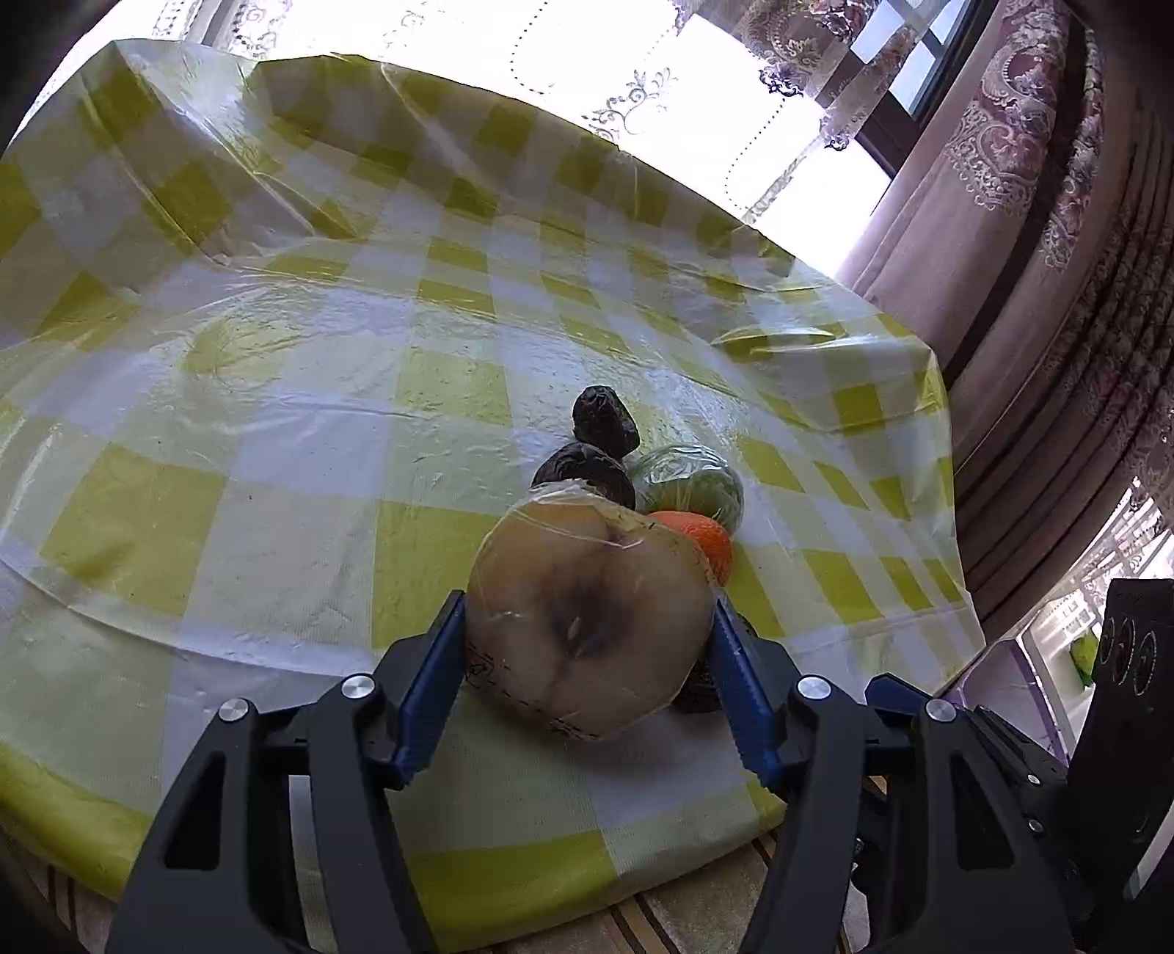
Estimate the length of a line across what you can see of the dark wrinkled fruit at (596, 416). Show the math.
Real size ≈ 3.5 cm
Opposite edges: (581, 393), (623, 456)
Size in pixels = √((623 − 581)² + (456 − 393)²) = 76 px
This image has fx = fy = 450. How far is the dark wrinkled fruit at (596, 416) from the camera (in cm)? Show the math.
Distance from the camera = focal length × real size ÷ size in pixels = 450 × 3.5 ÷ 76 = 20.7 cm
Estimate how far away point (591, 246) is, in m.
0.484
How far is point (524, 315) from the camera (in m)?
0.318
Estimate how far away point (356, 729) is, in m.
0.062
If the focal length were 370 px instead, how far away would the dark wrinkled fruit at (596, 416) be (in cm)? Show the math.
Distance from the camera = focal length × real size ÷ size in pixels = 370 × 3.5 ÷ 76 = 17.0 cm
